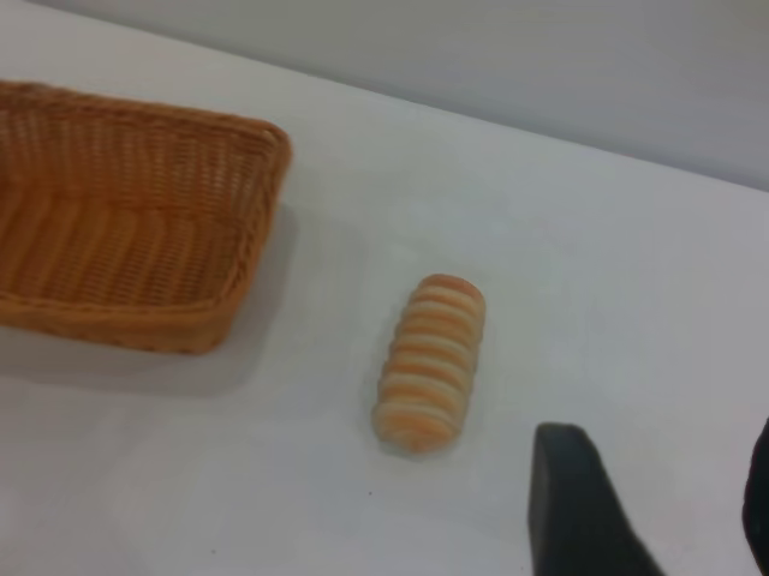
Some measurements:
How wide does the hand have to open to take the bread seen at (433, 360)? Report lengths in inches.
My estimate is 2.5 in.
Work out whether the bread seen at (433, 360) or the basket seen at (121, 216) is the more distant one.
The basket, by depth.
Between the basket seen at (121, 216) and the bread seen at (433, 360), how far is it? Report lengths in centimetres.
Best guess: 29.1 cm.
